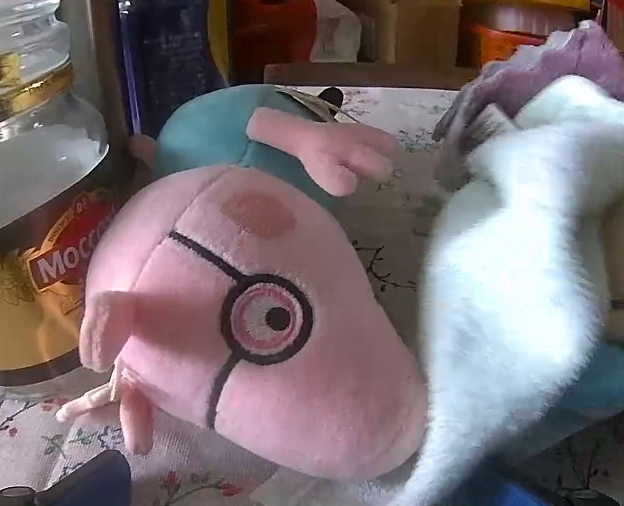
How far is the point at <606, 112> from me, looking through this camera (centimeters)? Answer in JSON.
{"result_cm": 14.6}
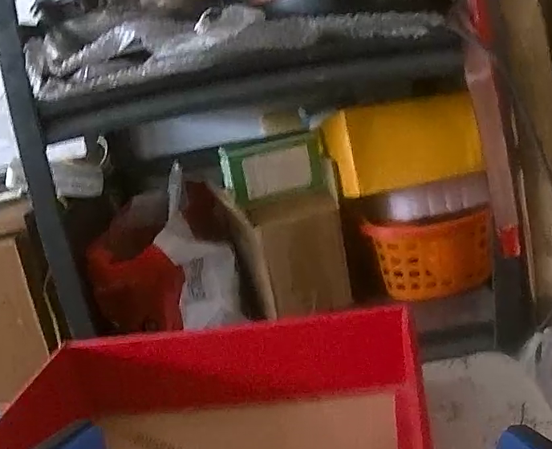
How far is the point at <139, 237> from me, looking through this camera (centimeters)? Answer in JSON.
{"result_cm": 82.4}
